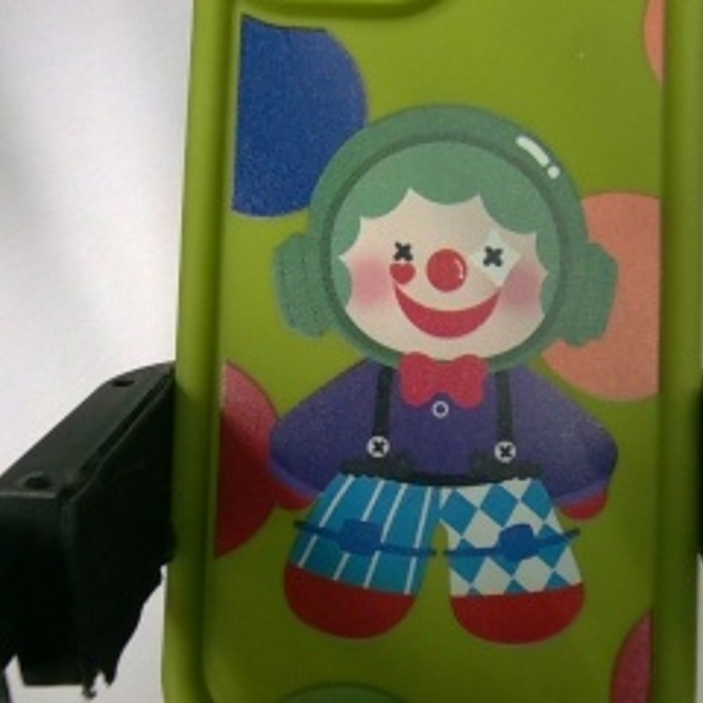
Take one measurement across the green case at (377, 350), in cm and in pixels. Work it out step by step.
Real size ≈ 6.4 cm
Opposite edges: (181, 347), (699, 355)
Size in the image = √((699 − 181)² + (355 − 347)²) = 518 px
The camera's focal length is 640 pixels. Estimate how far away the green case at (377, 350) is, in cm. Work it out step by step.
Distance = focal length × real size / size in the image = 640 × 6.4 / 518 = 7.9 cm
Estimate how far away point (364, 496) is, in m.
0.08
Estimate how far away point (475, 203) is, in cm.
8.0
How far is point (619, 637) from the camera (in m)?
0.08
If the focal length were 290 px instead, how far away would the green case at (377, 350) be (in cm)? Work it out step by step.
Distance = focal length × real size / size in the image = 290 × 6.4 / 518 = 3.6 cm
